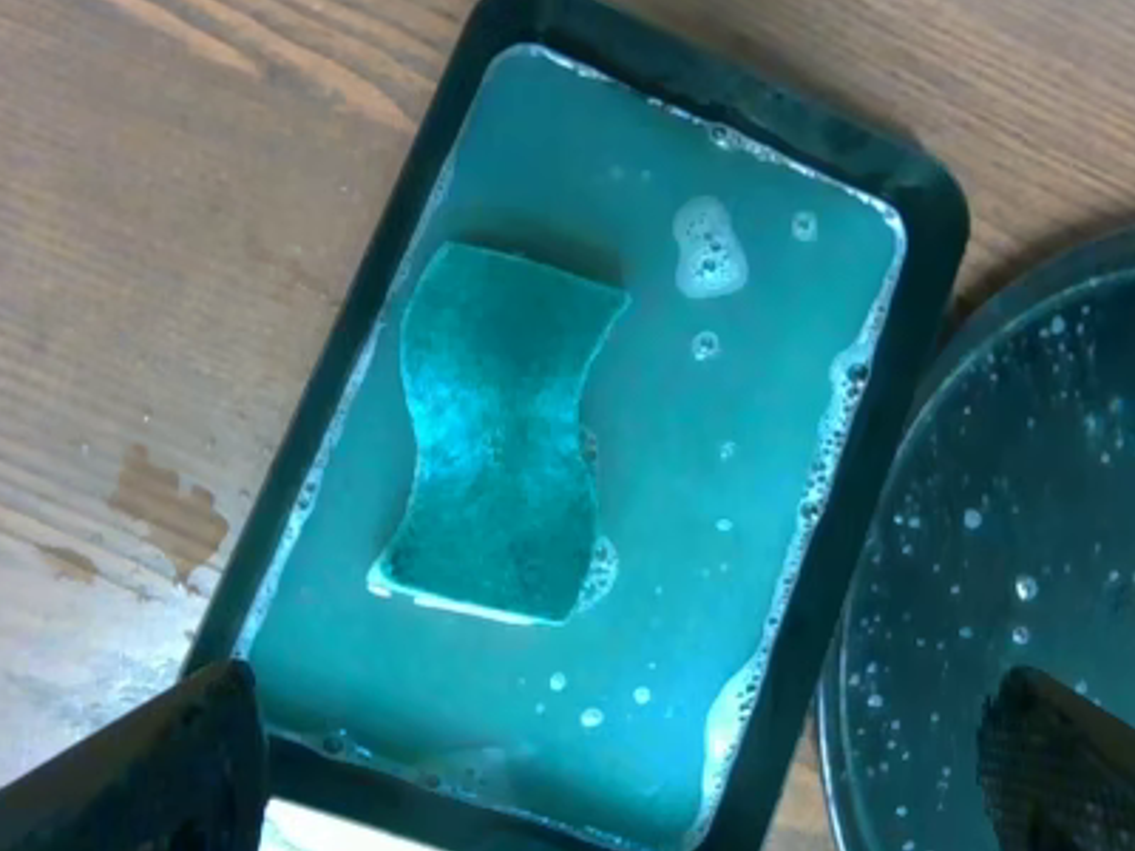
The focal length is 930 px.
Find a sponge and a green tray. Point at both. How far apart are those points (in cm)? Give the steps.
Sponge: pixel (492, 432), depth ≈ 30.3 cm
Green tray: pixel (932, 177), depth ≈ 33.1 cm
Offset across the image ≈ 17.9 cm
Depth offset = 33.1 − 30.3 = 2.8 cm
Total distance = √(offset across the image² + depth offset²) = √(17.9² + 2.8²) = 18.1 cm
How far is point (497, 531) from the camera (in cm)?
30.4
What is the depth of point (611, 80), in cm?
33.9
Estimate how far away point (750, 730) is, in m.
0.329
